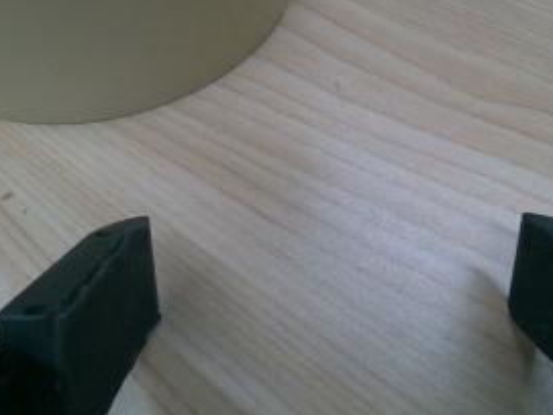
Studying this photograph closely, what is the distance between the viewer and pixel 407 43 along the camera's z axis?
139mm

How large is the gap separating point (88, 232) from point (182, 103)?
0.04 meters

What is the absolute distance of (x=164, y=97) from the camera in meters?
0.13

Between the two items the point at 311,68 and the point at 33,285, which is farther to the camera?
the point at 311,68

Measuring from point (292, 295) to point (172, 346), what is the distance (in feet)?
0.09

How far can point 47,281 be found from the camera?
6.4cm

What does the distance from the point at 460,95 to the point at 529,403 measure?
8.4cm

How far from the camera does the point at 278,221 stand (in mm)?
111

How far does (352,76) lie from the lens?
0.13 meters

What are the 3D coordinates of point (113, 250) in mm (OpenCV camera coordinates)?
(-26, 7, 72)

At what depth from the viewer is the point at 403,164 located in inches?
4.63

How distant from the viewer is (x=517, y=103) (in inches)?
4.97

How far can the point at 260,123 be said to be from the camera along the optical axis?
126mm

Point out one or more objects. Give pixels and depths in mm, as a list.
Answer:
- cream container [78,31]: 101 mm

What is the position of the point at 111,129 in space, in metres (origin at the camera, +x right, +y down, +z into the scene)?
(-0.047, -0.022, 0.127)

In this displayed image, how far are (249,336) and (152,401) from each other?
0.02 m

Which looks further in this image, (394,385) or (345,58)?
(345,58)
